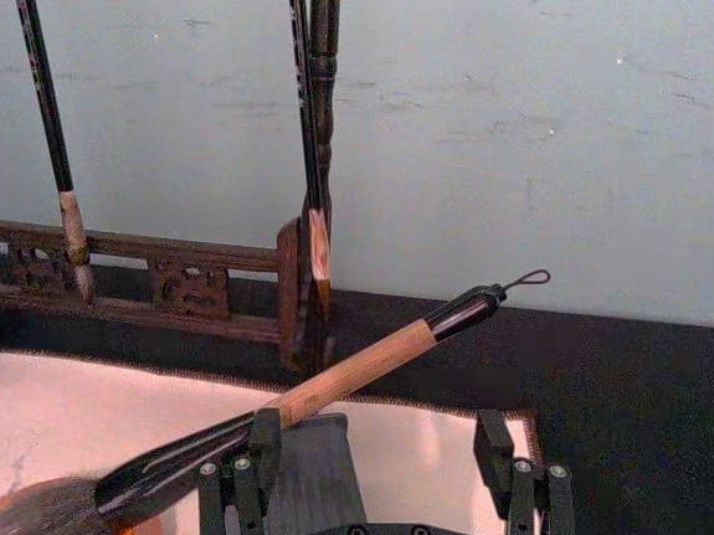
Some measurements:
Prompt: Please determine how far apart the brush seen at <333, 377> and the grey block seen at <312, 476> are.
(1) 75 millimetres (2) 128 millimetres (3) 44 millimetres
Response: 3

Prompt: Could you estimate how far the brush seen at <333, 377> is from the camera?
(1) 970 millimetres (2) 210 millimetres (3) 2083 millimetres (4) 452 millimetres
Response: 2

Prompt: distance camera point <212, 448>
(1) 79 millimetres (2) 173 millimetres (3) 379 millimetres
Response: 2

Prompt: I want to know how far the grey block seen at <312, 476> is from the camera.
(1) 1475 millimetres (2) 212 millimetres (3) 405 millimetres (4) 773 millimetres
Response: 2

Prompt: Could you estimate how far point <152, 139> is from the camera?
(1) 1685 millimetres (2) 426 millimetres (3) 3351 millimetres (4) 847 millimetres
Response: 2

Prompt: Work out how far point <160, 65> is from the camera's viewpoint.
(1) 194 millimetres (2) 396 millimetres (3) 95 millimetres
Response: 2

